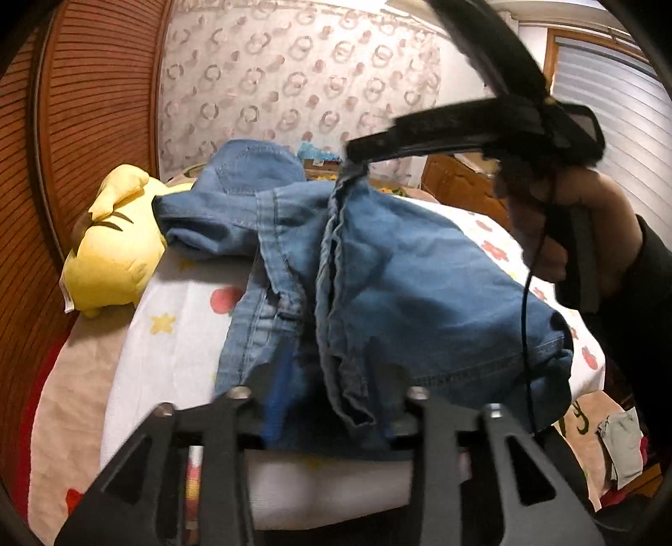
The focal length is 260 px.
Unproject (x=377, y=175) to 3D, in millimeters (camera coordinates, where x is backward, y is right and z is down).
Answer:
(-2185, 436, -943)

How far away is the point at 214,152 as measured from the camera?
180.7 centimetres

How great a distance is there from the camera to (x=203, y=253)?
0.230 m

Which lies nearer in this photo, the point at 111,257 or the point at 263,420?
the point at 263,420

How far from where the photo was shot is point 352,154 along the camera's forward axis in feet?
0.645

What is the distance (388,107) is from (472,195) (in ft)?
3.357

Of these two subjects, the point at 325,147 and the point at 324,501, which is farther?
the point at 325,147

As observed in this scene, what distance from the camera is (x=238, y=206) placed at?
264mm

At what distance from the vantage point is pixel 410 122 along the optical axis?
0.434 feet

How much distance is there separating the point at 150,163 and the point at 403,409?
131.1cm

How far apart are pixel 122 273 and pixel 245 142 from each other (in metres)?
0.323

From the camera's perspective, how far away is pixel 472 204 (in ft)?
5.601

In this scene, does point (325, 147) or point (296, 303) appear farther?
point (325, 147)

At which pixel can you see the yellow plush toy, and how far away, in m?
[109, 261], 0.338 m

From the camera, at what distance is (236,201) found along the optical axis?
26.9cm

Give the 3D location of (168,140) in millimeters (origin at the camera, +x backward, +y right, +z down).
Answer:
(-1624, -1341, -1160)

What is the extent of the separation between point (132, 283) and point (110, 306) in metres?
0.142

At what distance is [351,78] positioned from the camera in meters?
1.634
